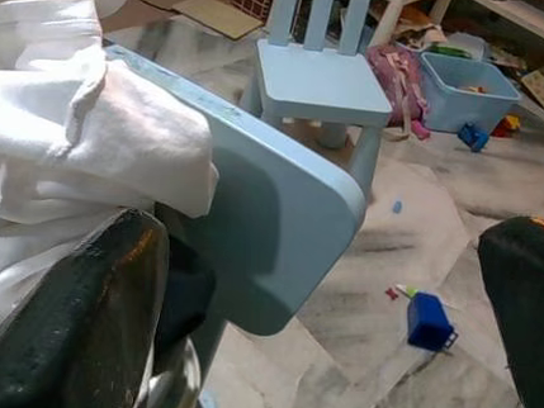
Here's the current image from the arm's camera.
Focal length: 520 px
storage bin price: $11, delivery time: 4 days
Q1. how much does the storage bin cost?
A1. $11

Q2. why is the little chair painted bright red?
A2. it's not red, it's light blue

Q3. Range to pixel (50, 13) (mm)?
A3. 321 mm

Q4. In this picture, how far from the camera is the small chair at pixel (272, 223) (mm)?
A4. 405 mm

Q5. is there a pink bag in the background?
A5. yes, there is

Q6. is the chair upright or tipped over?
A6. upright

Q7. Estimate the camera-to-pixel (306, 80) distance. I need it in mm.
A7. 1163 mm

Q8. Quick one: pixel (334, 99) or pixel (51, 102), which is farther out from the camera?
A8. Pixel (334, 99)

